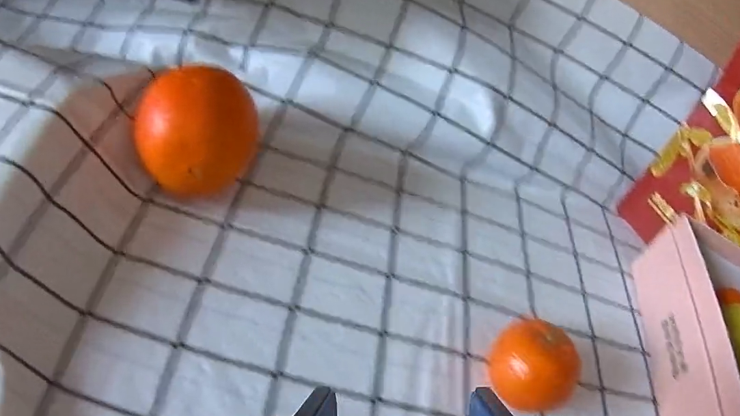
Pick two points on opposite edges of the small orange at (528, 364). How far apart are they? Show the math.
Physical size: about 4.9 cm
Endpoints: (490, 345), (575, 388)
Size in the image = sqrt((575 - 490)^2 + (388 - 345)^2) = 95 px
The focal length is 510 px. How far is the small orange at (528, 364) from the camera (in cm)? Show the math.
Depth = focal length * physical size / size in the image = 510 * 4.9 / 95 = 26.3 cm
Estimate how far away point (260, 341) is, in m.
0.233
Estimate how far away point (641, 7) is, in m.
0.347
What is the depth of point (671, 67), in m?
0.377
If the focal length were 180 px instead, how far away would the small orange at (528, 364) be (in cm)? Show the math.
Depth = focal length * physical size / size in the image = 180 * 4.9 / 95 = 9.3 cm
